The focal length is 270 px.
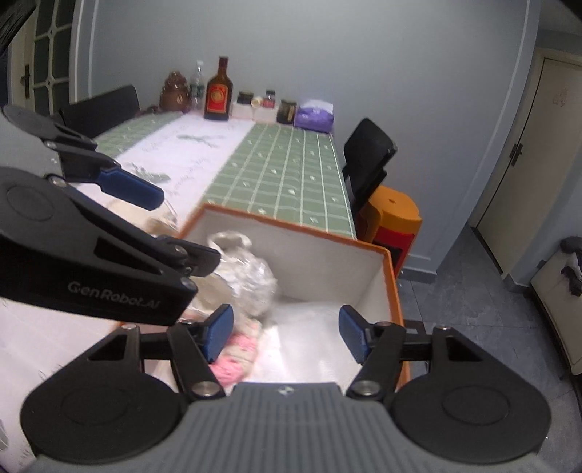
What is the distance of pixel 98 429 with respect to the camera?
0.114 ft

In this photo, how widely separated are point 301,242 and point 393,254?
880 millimetres

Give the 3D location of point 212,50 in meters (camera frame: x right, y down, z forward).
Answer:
(-0.302, -0.790, 0.871)

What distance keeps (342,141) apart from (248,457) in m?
1.193

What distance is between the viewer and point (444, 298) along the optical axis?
1.472 metres

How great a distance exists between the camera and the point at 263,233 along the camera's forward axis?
29.1cm

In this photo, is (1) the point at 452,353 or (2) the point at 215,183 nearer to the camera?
(1) the point at 452,353

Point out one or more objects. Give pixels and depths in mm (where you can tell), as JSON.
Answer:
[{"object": "white mesh bag", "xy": [309, 349]}, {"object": "ribbon", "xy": [251, 280], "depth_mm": 265}]

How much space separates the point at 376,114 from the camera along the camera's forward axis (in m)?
1.013

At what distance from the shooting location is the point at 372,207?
98.4cm

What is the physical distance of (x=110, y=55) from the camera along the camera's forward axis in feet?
2.751

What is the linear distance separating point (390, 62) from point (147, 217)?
3.455 feet

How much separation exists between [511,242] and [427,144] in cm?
154.9

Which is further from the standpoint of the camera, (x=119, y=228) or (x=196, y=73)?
(x=196, y=73)

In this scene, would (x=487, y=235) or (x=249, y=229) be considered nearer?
(x=249, y=229)

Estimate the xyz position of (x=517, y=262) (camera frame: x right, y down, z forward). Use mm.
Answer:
(1886, 144, 1638)

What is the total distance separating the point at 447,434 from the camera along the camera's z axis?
0.119 feet

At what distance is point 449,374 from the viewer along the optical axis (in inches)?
2.18
